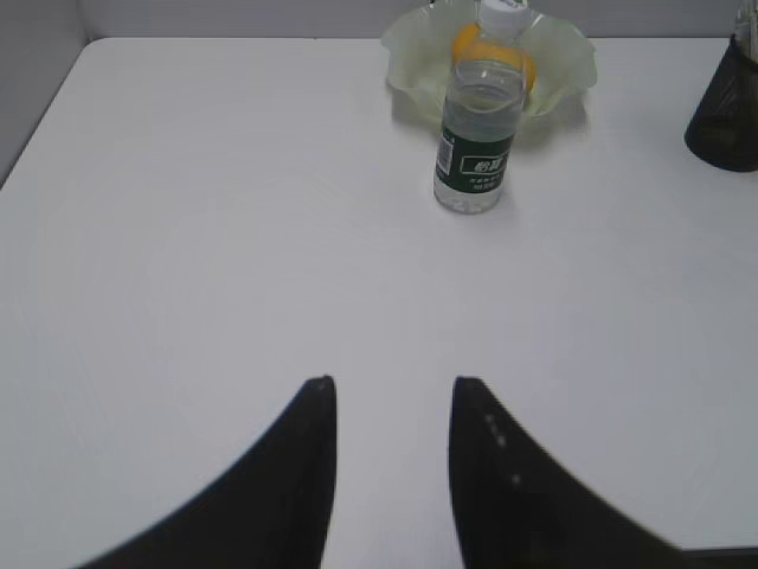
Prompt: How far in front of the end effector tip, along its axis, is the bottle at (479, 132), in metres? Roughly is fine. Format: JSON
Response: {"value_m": 0.34}

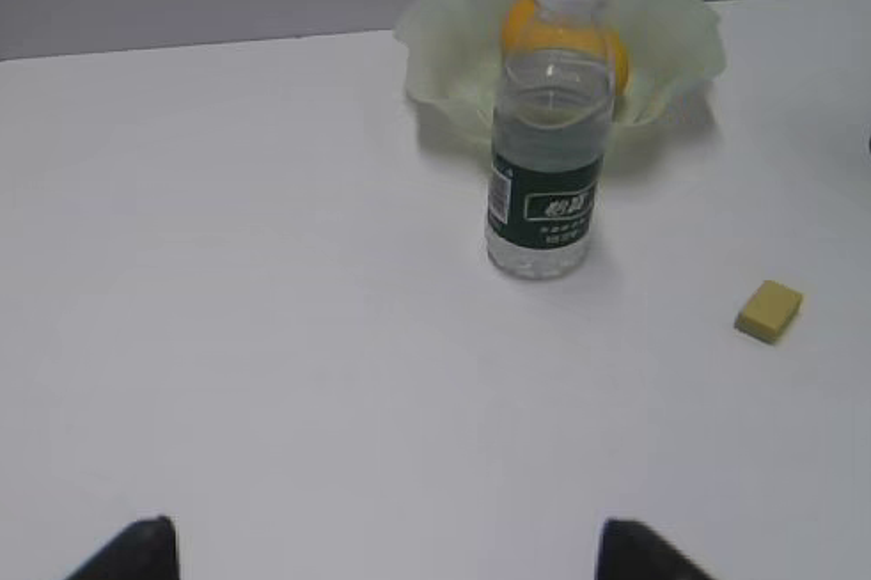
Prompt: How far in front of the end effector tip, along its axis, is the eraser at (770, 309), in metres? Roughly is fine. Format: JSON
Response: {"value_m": 0.33}

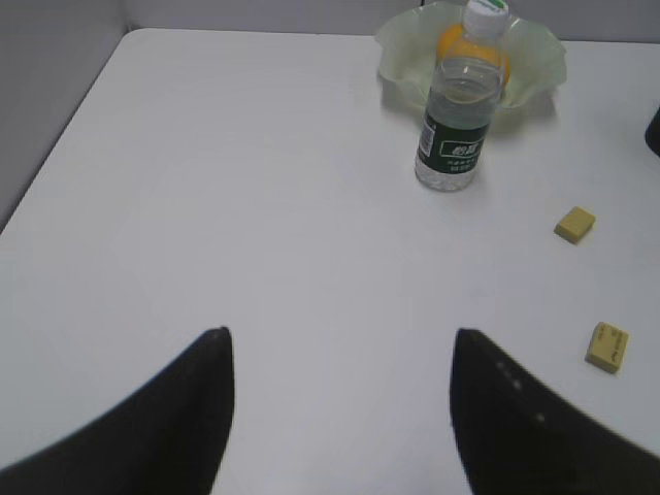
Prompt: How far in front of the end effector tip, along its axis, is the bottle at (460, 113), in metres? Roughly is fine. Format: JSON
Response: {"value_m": 0.34}

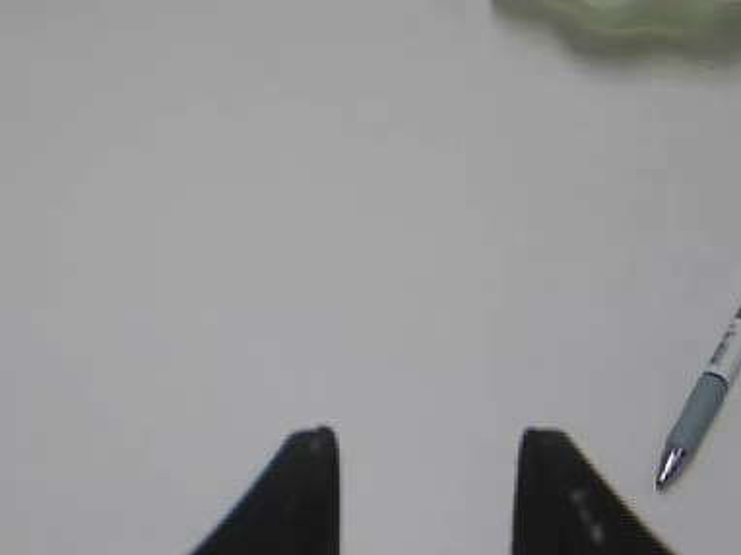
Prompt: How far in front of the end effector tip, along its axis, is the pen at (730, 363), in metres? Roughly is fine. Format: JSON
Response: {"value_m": 0.26}

